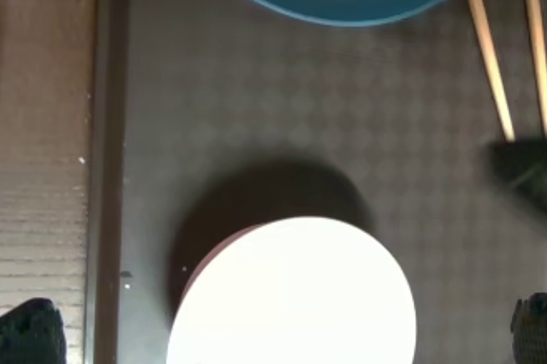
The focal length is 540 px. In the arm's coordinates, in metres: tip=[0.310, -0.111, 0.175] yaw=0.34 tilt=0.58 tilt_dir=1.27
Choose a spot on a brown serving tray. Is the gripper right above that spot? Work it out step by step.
Brown serving tray: at (260, 105)
Where the gripper would land: (148, 200)
Gap right in the picture ≈ 0.057 m
Gap up in the picture ≈ 0.048 m
Picture right, in the arm's axes = (cos(yaw), sin(yaw)) = (cos(0.34), sin(0.34)) = (0.943, 0.333)
Picture up, in the arm's axes = (-sin(yaw), cos(yaw)) = (-0.333, 0.943)
Move = gap right · picture right + gap up · picture up = 0.057 · (0.943, 0.333) + 0.048 · (-0.333, 0.943) = (0.038, 0.064) m
Target = tip + move = (0.310, -0.111) + (0.038, 0.064) = (0.348, -0.047) m
Length of the move = √(0.038² + 0.064²) = 0.074 m
Lined up (within 0.02 m)? 0.074 ≥ 0.02, so no
